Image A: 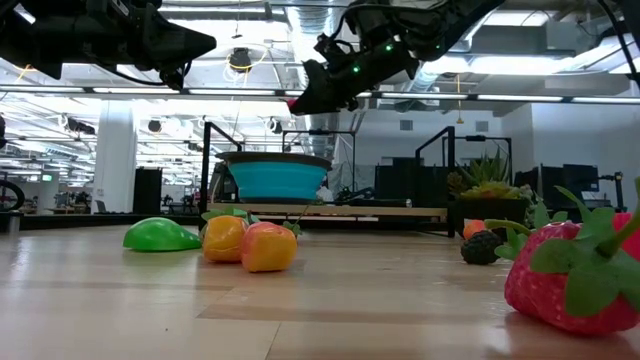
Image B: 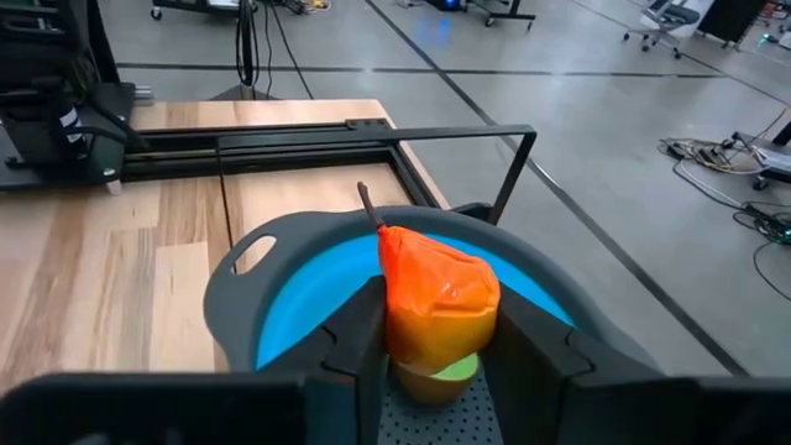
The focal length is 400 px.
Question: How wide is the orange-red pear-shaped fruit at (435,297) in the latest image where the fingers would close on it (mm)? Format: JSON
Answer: {"estimate_mm": 25}

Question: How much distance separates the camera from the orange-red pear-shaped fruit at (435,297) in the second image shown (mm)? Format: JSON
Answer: {"estimate_mm": 83}

